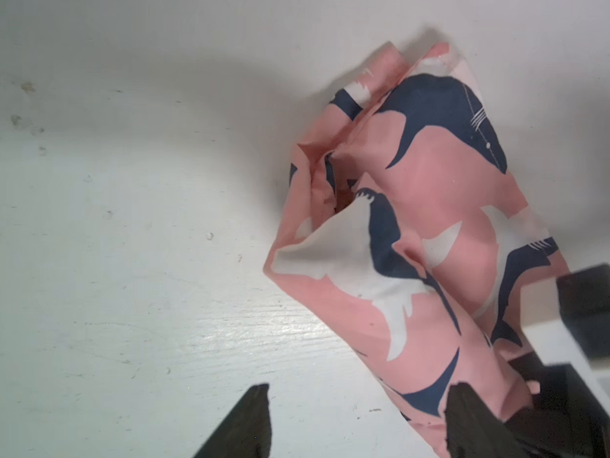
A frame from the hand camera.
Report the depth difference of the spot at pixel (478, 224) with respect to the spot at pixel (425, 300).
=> The spot at pixel (478, 224) is 0.059 m farther back.
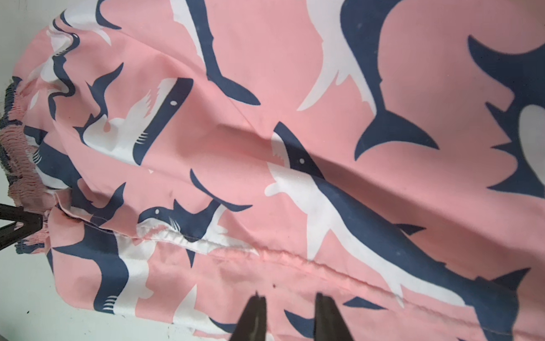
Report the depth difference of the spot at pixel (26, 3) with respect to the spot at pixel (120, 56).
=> The spot at pixel (26, 3) is 0.110 m farther back.
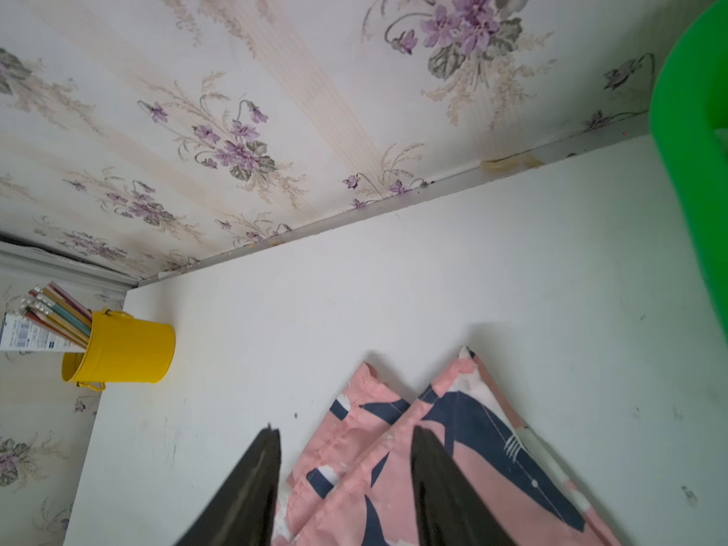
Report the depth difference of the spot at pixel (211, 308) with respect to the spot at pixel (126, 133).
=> The spot at pixel (211, 308) is 0.153 m farther back.
